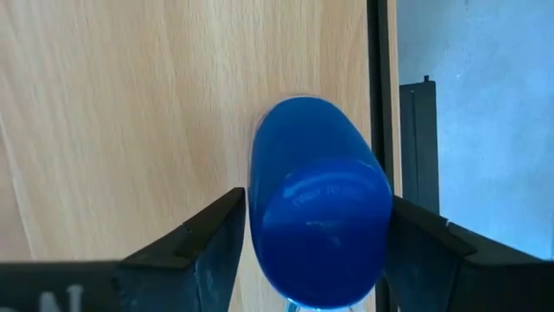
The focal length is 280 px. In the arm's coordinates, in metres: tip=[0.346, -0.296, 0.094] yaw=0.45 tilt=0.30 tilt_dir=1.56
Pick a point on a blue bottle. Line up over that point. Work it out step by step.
Blue bottle: pixel (319, 208)
Where the gripper would land: (301, 202)
Offset right in the picture ≈ -0.003 m
Offset up in the picture ≈ 0.007 m (as if seen from straight overhead; perspective puts the point's pixel below the landing spot)
Picture right, in the arm's axes = (cos(yaw), sin(yaw)) = (cos(0.45), sin(0.45)) = (0.900, 0.435)
Picture up, in the arm's axes = (-sin(yaw), cos(yaw)) = (-0.435, 0.900)
Move = offset right * picture right + offset up * picture up = -0.003 * (0.900, 0.435) + 0.007 * (-0.435, 0.900) = (-0.006, 0.005) m
Goal = tip + move = (0.346, -0.296) + (-0.006, 0.005) = (0.340, -0.291) m
Distance to move = sqrt((-0.006)^2 + 0.005^2) = 0.008 m
Lined up to begin with (within 0.02 m)? 0.008 < 0.02, so yes
